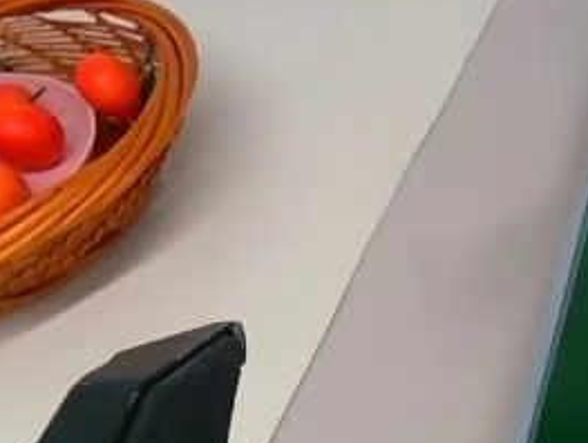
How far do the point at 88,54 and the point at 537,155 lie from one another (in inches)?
11.30

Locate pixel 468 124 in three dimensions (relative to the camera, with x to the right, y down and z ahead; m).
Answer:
(0.105, -0.059, 0.528)

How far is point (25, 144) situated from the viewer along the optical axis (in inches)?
20.31

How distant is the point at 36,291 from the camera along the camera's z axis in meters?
0.489

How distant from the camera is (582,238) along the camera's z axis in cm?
36.5

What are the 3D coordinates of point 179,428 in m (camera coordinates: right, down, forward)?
(-0.010, 0.019, 0.084)

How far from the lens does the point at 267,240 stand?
1.612 feet

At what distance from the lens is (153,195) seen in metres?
0.543

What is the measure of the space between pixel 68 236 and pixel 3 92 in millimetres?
129

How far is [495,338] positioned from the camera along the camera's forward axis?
1.319ft

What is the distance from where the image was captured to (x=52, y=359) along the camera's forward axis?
0.457m

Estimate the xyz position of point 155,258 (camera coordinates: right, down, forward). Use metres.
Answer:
(-0.073, 0.021, 0.499)

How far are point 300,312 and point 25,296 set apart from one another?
14.5cm

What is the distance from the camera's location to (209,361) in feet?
0.304

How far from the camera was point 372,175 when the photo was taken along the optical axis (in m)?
0.513

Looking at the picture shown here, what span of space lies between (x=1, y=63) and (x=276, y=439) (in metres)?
0.317

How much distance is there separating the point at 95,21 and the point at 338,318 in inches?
10.61

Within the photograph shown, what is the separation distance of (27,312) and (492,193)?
25.3 centimetres
